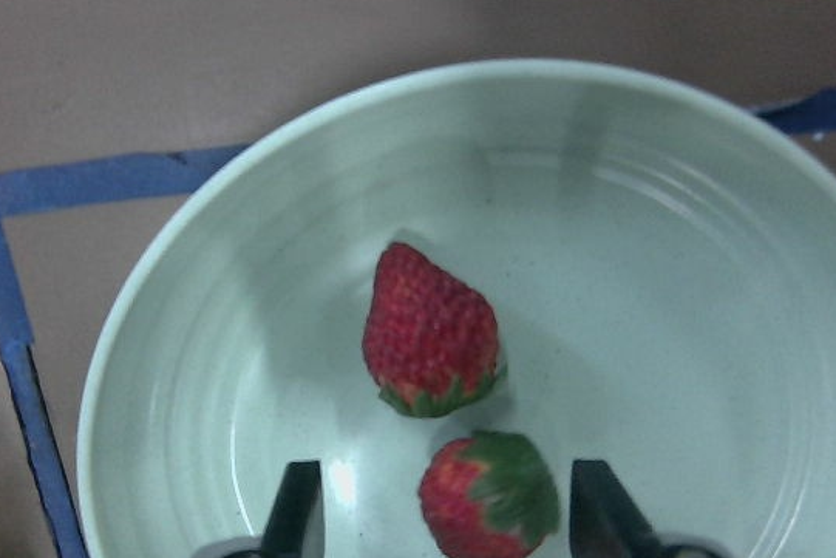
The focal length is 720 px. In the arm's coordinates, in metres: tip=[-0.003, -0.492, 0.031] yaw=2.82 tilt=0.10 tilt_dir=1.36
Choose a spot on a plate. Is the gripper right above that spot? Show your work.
Plate: at (694, 261)
Going straight down, the gripper lands at: (448, 486)
Gap right in the image: about 0.057 m
Gap up in the image: about 0.046 m
Image right, in the arm's axes = (cos(yaw), sin(yaw)) = (cos(2.82), sin(2.82)) = (-0.949, 0.316)
Image up, in the arm's axes = (-sin(yaw), cos(yaw)) = (-0.316, -0.949)
Move = gap right * image right + gap up * image up = 0.057 * (-0.949, 0.316) + 0.046 * (-0.316, -0.949) = (-0.069, -0.026) m
Target = tip + move = (-0.003, -0.492) + (-0.069, -0.026) = (-0.072, -0.518) m
Length of the move = sqrt((-0.069)^2 + (-0.026)^2) = 0.074 m
Lined up (within 0.02 m)? 0.074 >= 0.02, so no
